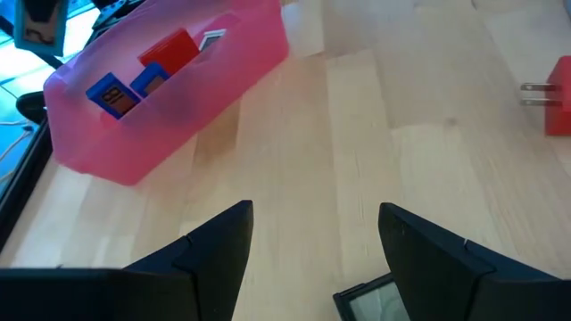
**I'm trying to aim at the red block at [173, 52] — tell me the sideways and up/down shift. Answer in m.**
0.141 m left, then 0.063 m up

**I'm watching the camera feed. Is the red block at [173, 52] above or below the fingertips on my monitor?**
above

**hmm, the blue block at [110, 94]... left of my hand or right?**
left

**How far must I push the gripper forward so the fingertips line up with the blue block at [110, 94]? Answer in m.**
0.217 m

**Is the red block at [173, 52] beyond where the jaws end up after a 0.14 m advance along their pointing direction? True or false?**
true

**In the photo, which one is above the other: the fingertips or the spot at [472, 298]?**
the fingertips

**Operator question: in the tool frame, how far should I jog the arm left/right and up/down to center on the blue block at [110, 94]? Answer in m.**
0.202 m left, then 0.020 m up

